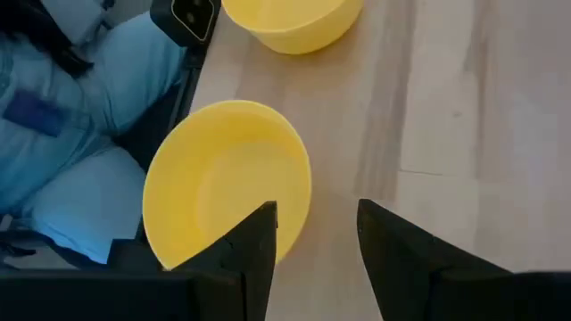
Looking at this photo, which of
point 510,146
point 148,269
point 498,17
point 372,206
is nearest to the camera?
point 372,206

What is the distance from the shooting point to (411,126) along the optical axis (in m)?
0.198

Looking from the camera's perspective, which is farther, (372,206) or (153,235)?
(153,235)

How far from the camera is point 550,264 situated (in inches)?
6.08

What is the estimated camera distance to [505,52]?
0.625ft

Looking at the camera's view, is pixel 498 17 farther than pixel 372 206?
Yes

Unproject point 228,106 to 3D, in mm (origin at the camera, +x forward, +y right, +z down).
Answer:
(197, -39, -38)

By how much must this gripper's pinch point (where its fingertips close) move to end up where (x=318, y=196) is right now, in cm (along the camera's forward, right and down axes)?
(9.7, 1.2, 0.6)

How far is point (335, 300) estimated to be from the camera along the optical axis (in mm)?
184

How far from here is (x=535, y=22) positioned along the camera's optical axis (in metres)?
0.189

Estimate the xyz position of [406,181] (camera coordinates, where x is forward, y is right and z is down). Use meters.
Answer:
(0.189, 0.078, 0.013)

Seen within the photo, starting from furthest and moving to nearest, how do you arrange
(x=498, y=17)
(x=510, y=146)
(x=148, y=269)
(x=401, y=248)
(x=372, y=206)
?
(x=148, y=269) > (x=498, y=17) > (x=510, y=146) > (x=372, y=206) > (x=401, y=248)

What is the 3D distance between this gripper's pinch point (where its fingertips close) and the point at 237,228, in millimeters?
38

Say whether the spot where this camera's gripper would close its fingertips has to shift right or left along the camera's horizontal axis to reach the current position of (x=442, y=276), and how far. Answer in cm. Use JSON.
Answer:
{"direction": "right", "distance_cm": 2.0}

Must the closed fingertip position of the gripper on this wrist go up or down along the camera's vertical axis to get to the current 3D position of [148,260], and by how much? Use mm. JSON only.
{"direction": "down", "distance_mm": 61}

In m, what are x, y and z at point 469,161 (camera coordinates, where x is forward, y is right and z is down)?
(0.180, 0.115, 0.000)

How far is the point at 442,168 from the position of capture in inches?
7.26

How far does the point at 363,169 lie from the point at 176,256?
139 millimetres

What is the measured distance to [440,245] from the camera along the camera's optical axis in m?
0.069

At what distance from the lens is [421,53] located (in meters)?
0.209

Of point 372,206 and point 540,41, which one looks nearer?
point 372,206

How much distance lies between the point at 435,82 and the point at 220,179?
0.571 ft

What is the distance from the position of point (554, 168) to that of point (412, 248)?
159 millimetres

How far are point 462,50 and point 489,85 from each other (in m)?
0.032

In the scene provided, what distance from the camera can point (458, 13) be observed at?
8.20 inches
